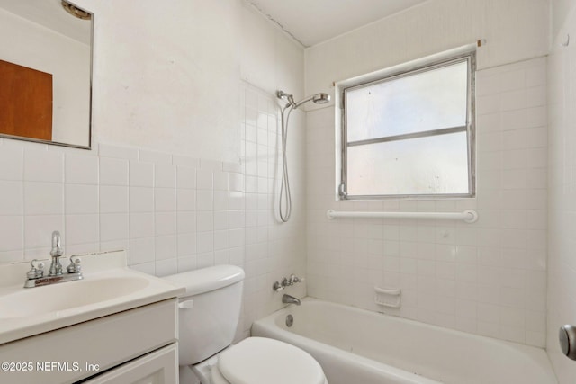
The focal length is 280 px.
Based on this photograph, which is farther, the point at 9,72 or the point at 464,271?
the point at 464,271

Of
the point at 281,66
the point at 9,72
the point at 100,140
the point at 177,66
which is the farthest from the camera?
the point at 281,66

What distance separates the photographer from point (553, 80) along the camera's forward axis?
1334 mm

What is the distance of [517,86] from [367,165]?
0.95 meters

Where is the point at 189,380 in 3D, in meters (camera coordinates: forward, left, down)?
(1.32, 0.46, 0.88)

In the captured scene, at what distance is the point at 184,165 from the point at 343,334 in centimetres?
156

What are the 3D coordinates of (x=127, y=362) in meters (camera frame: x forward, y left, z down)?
(0.75, 0.43, 0.45)

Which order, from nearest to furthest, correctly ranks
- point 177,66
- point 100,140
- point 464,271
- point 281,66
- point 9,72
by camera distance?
point 9,72 → point 100,140 → point 177,66 → point 464,271 → point 281,66

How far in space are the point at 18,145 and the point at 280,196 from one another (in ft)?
4.56

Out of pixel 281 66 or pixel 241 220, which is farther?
pixel 281 66

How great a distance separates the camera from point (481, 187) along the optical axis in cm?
161

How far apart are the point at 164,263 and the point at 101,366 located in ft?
2.04

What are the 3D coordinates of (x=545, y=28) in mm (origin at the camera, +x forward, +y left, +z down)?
(1441, -1310, -832)

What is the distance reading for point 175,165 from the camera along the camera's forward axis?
1.35 metres

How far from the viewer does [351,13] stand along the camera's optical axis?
190 centimetres

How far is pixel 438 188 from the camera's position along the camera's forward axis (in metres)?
1.82

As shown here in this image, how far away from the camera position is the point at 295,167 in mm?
2201

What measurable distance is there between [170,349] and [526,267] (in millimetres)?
1730

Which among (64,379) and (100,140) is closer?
(64,379)

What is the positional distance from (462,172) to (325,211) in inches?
37.2

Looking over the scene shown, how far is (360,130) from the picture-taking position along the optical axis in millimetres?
2172

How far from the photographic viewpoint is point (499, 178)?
1.55 meters

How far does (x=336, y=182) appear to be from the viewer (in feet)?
7.08
